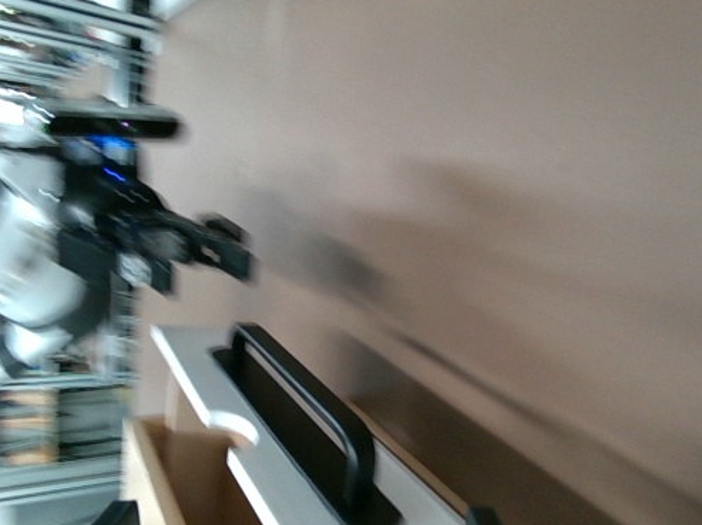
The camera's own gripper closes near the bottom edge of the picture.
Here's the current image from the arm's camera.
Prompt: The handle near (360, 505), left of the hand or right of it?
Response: Right

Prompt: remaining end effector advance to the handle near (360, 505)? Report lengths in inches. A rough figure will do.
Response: 3 in

